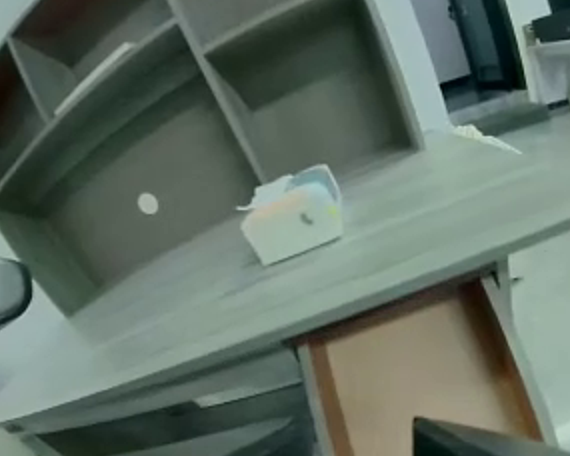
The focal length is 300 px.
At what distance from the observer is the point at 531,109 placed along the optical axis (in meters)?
2.252

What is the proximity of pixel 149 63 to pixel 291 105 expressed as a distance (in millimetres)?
256

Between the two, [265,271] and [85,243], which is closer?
[265,271]

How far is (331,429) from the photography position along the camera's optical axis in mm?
223

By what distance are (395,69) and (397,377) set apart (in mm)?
421

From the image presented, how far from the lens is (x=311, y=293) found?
221mm

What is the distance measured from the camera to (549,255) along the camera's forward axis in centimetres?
89.9

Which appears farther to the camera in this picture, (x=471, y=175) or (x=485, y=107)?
(x=485, y=107)

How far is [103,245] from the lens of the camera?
723mm

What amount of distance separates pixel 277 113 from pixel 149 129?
10.11 inches

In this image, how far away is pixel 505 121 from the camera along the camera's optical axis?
2321 mm

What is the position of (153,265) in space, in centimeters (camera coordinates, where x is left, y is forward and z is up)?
(27.7, 63.1, -7.1)

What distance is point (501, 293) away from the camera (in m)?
0.204

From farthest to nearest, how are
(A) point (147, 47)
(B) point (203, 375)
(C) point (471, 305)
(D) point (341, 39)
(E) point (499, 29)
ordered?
(E) point (499, 29) > (D) point (341, 39) > (A) point (147, 47) > (B) point (203, 375) > (C) point (471, 305)

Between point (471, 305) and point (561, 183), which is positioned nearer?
point (561, 183)

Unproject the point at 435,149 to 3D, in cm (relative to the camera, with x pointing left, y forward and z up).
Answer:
(-21.0, 40.1, 12.1)

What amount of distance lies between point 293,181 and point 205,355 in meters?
0.194

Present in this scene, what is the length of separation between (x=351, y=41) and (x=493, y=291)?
1.581ft

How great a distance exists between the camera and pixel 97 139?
61.5cm

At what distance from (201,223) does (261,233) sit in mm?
408

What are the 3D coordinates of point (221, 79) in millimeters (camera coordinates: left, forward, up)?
(104, 466, 230)

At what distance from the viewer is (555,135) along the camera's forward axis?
73.35 inches

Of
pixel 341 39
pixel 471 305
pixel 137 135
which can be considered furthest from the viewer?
pixel 137 135
